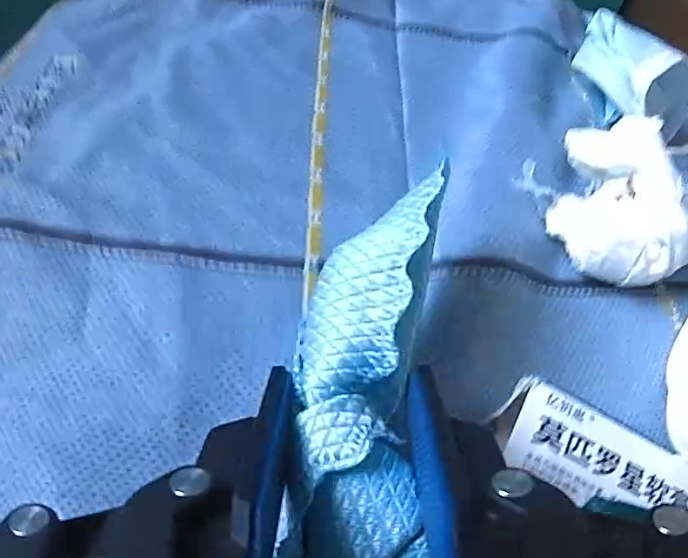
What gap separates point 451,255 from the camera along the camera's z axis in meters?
0.185

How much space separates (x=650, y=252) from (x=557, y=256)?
0.038m

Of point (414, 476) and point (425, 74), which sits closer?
point (414, 476)

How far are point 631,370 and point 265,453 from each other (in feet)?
0.496

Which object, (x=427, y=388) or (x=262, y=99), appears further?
(x=262, y=99)

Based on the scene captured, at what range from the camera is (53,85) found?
0.667 ft

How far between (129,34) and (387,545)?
0.812ft

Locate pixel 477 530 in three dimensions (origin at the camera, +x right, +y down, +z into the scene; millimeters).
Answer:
(19, 37, 71)

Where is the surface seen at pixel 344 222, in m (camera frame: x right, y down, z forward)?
(0.000, -0.020, 0.192)

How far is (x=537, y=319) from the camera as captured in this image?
18.5cm

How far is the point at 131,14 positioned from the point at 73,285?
0.532 ft

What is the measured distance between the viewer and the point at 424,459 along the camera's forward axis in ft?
0.300

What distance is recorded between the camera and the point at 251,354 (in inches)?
6.20

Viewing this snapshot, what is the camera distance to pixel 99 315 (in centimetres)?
15.3

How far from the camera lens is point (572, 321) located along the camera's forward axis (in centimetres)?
18.8

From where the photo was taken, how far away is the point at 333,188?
0.656ft

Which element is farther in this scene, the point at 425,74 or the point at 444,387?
the point at 425,74
